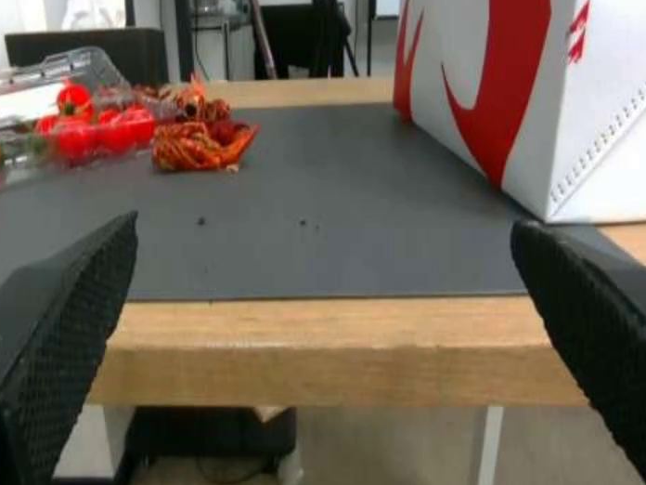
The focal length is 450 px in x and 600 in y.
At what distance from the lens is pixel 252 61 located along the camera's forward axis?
8.570ft

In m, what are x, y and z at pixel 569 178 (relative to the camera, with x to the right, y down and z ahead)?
(0.131, -0.026, 0.250)

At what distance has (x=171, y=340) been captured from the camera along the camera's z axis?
17.9 centimetres

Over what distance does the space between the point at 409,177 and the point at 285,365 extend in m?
0.185

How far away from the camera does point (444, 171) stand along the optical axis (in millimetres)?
339

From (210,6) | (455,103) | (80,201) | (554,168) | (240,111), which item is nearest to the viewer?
(554,168)

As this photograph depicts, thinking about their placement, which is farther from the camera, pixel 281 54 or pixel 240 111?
pixel 281 54

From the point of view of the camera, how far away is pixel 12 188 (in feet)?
1.082

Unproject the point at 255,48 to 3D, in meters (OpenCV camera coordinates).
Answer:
(-0.403, -0.862, 2.596)

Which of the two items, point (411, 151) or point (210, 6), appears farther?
point (210, 6)

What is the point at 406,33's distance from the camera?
440 millimetres

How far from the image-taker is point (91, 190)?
0.326 metres

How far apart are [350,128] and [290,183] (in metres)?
0.151

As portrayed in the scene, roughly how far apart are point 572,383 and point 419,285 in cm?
6.4

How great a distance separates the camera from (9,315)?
3.19 inches

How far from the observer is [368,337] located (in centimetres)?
18.1

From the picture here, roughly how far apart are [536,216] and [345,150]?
17.1 centimetres

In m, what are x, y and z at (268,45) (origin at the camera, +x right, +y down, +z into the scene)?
(-0.317, -0.851, 2.530)

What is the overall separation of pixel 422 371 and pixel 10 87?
0.489m

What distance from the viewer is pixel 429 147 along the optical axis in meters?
0.398

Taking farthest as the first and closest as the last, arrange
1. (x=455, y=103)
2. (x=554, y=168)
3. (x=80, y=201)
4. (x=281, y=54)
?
(x=281, y=54) → (x=455, y=103) → (x=80, y=201) → (x=554, y=168)

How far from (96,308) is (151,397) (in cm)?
9.3

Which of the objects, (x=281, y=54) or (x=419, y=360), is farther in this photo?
(x=281, y=54)
